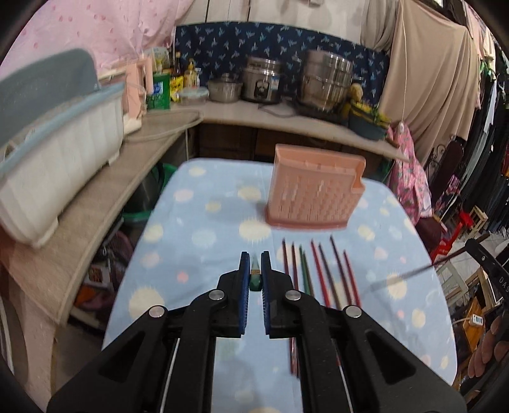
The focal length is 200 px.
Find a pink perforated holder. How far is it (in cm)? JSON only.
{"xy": [314, 193], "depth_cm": 33.1}
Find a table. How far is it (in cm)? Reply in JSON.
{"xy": [197, 222], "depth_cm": 37.1}
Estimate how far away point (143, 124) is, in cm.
57.0
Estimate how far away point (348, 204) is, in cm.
35.7
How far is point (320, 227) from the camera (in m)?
0.39
